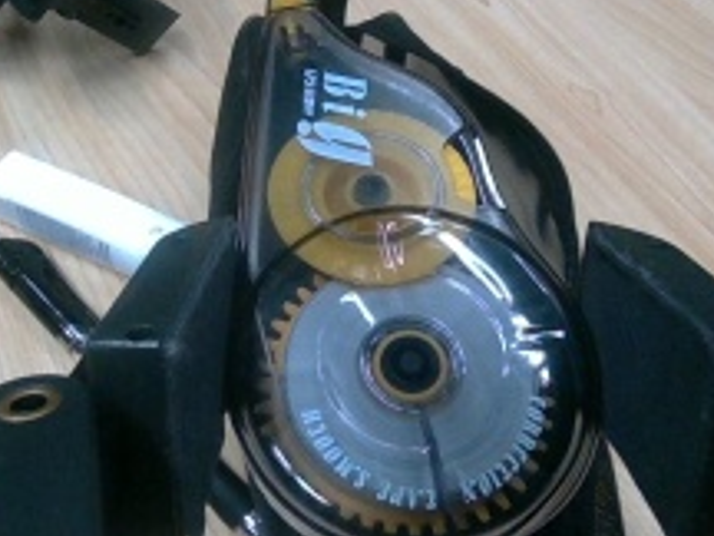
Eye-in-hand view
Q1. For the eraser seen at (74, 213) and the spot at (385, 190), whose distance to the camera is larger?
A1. eraser seen at (74, 213)

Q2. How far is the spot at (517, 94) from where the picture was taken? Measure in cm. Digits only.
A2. 32

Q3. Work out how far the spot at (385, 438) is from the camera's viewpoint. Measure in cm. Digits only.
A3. 8

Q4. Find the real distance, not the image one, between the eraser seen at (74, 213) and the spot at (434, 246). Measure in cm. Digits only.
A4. 18

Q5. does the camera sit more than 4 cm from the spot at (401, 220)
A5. Yes.

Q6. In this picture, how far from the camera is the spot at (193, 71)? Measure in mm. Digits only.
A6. 307

